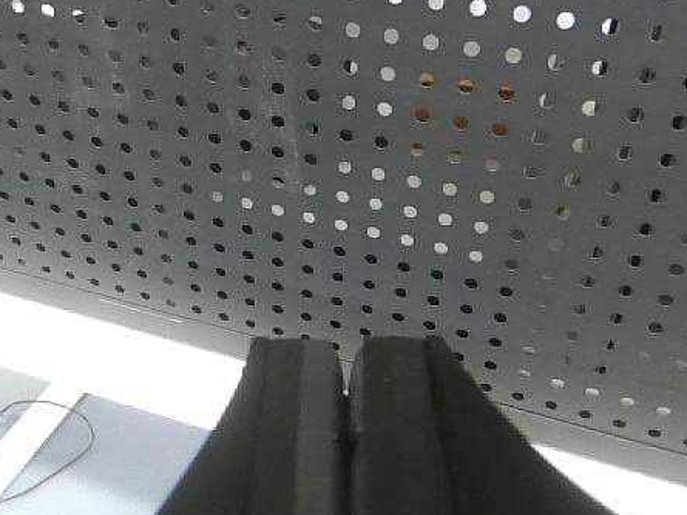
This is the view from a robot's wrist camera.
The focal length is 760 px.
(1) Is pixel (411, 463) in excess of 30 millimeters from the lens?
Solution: Yes.
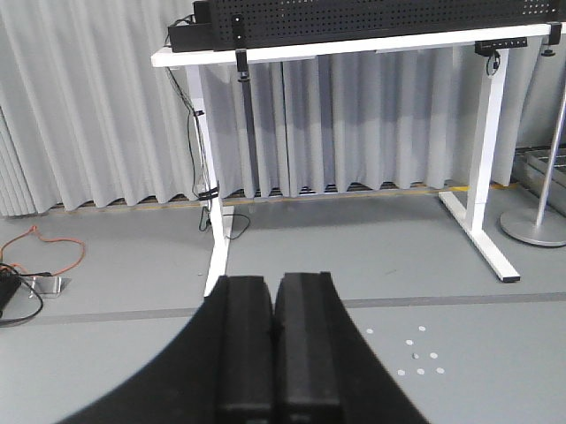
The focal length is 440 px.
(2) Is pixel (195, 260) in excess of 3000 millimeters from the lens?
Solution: No.
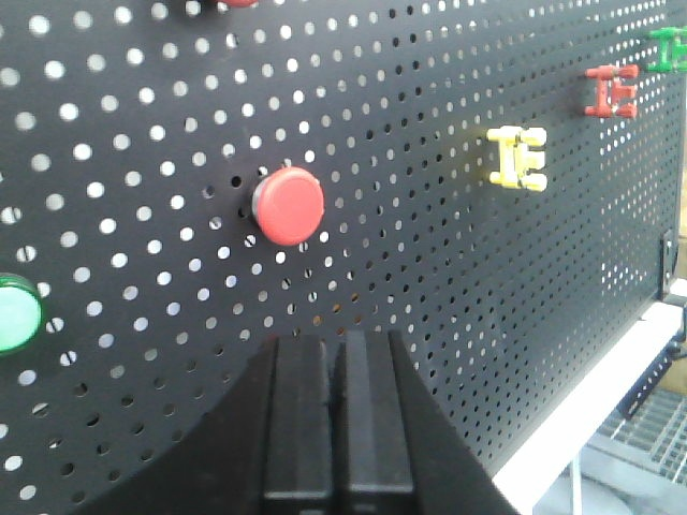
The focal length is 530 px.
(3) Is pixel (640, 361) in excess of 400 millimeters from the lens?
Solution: Yes.
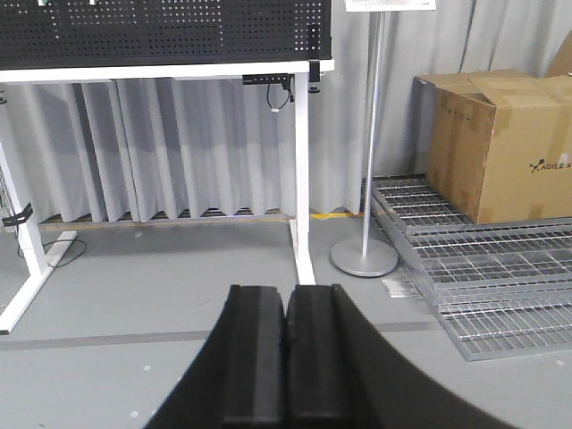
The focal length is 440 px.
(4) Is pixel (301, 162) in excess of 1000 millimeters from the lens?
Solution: Yes.
